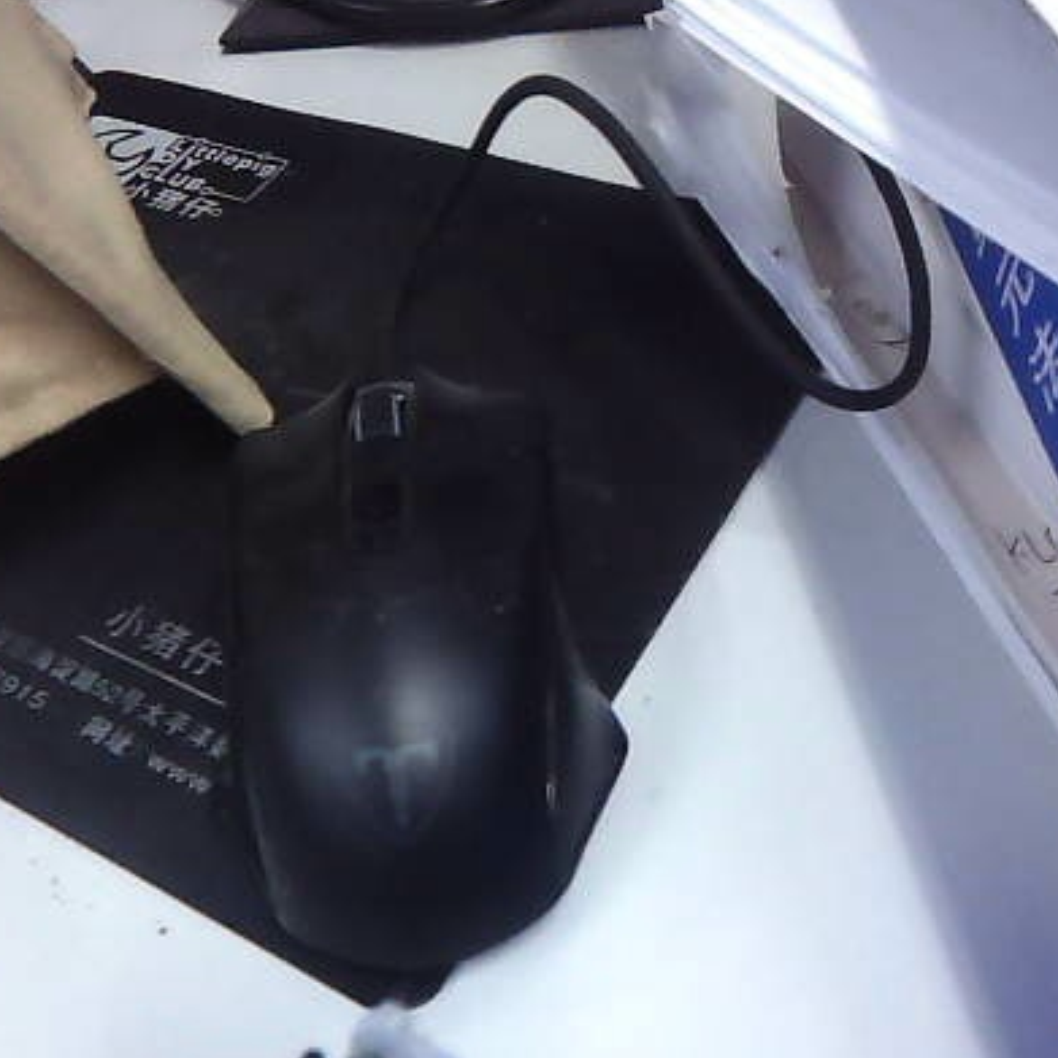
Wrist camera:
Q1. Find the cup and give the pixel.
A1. No cup in view, so I can't say.

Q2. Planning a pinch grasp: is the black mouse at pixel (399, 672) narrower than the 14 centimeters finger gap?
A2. Yes

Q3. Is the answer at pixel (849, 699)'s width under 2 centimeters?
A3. I can't find the answer in this picture.

